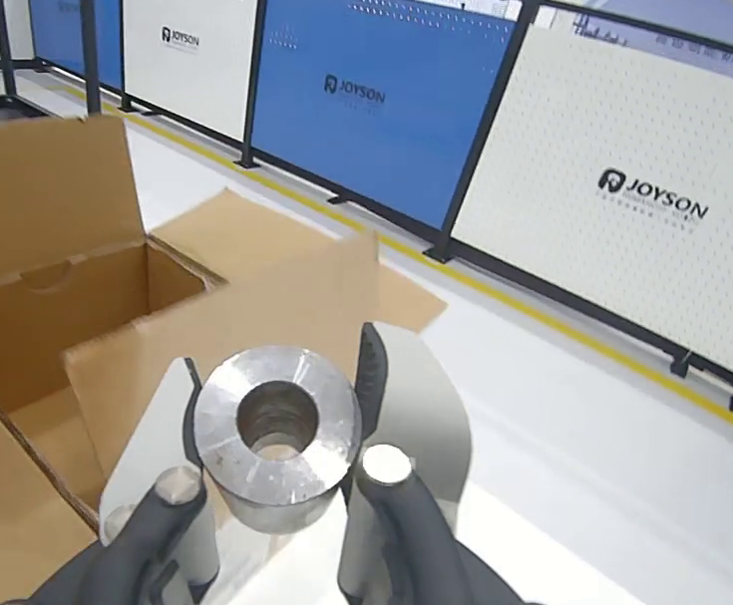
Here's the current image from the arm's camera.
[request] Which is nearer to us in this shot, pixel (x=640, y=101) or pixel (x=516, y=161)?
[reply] Pixel (x=640, y=101).
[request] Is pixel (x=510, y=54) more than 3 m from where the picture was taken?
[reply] No.
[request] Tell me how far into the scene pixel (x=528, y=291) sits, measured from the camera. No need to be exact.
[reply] Roughly 2.5 m.
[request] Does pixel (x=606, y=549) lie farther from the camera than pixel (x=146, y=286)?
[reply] Yes.
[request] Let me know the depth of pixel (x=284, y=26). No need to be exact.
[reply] Roughly 2.7 m.
